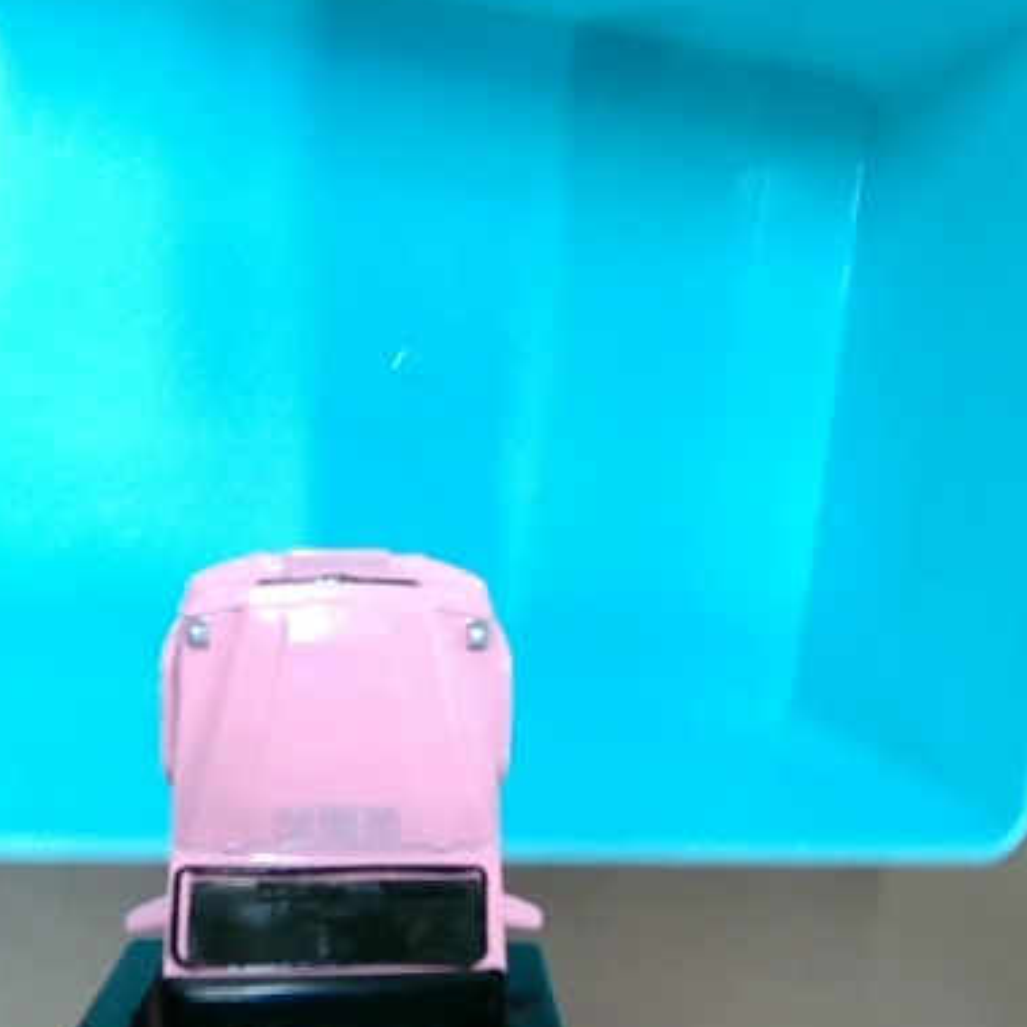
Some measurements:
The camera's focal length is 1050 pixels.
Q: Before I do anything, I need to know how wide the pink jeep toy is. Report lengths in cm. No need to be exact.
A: about 5 centimeters
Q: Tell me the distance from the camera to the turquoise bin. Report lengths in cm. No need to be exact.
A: about 34 centimeters
